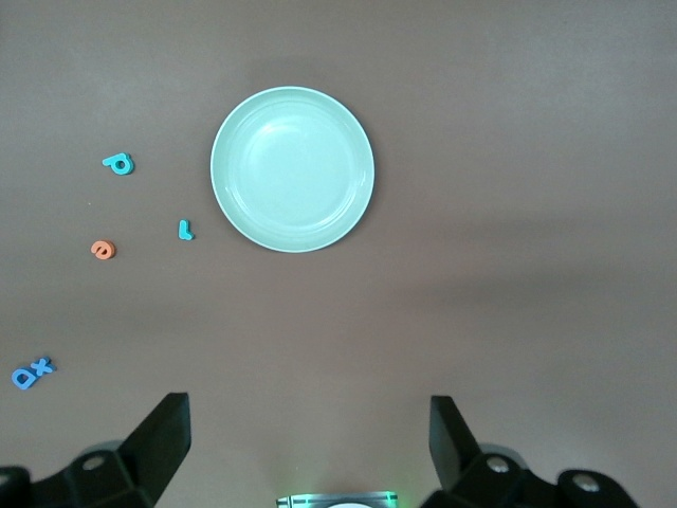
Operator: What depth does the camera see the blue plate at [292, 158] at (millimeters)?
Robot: The depth is 514 mm.
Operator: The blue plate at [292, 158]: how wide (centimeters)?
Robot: It measures about 19.8 cm.
